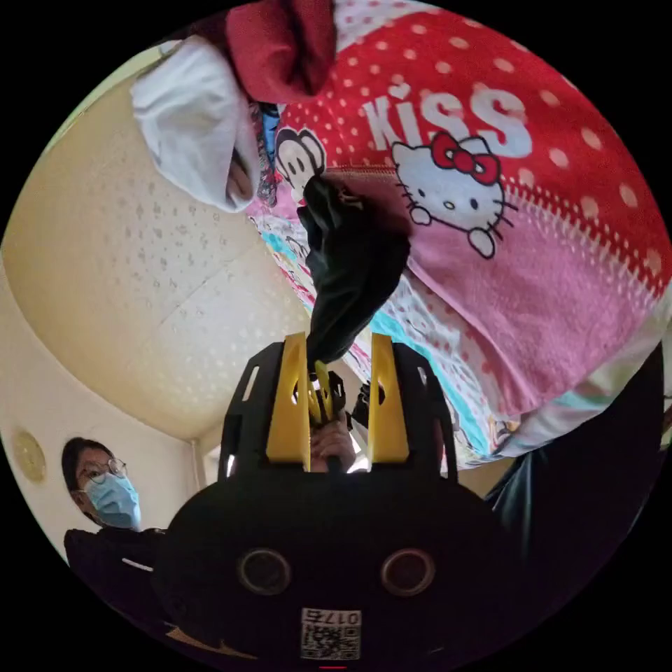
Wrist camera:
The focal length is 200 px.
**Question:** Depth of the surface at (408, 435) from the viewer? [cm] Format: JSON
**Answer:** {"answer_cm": 6.5}

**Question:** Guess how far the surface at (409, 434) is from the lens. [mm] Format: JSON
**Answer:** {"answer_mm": 66}

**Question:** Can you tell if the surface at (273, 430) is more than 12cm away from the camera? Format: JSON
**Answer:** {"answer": false}

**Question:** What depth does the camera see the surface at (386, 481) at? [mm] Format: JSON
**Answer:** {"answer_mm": 47}

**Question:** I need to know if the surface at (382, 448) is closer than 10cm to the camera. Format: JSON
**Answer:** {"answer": true}

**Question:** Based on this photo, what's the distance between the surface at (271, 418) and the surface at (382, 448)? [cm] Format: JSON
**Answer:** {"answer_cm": 4.4}

